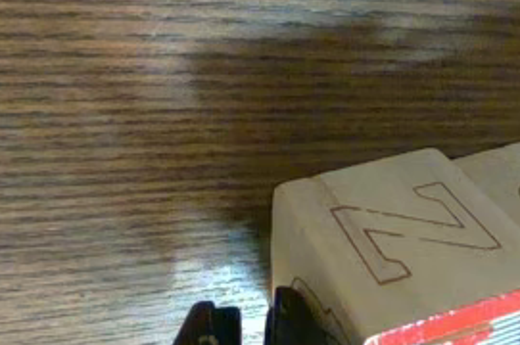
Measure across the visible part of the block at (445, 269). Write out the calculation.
Actual size ≈ 3.0 cm
Edges: (329, 342), (516, 226)
Size in the image = √((516 − 329)² + (342 − 226)²) = 220 px
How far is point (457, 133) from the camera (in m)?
0.104
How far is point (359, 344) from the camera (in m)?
0.073
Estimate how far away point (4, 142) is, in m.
0.081
